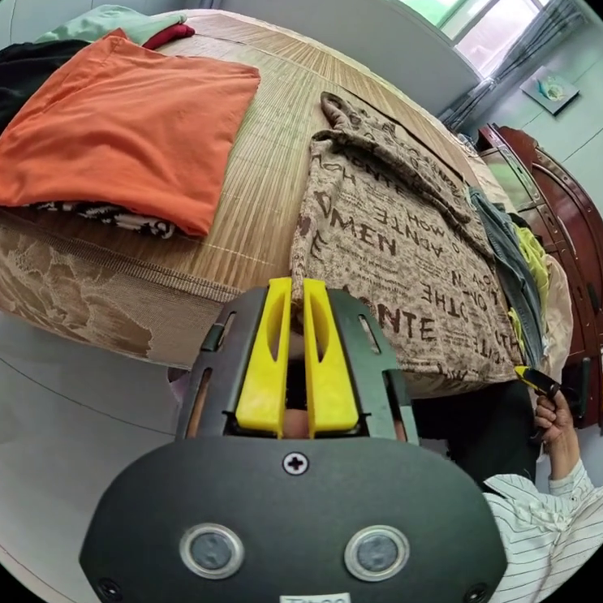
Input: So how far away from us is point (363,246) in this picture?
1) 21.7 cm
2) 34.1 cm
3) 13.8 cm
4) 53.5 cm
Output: 2)
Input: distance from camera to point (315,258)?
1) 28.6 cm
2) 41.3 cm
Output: 1)
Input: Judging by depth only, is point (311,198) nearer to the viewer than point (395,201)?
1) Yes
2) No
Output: 1)
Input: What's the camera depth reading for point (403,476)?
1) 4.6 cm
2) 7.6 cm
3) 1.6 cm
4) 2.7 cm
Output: 1)
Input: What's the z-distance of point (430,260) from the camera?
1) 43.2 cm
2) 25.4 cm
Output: 1)
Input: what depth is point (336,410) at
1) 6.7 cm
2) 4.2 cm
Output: 1)
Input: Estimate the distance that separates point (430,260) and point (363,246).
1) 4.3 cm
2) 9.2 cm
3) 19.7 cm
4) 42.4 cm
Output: 3)
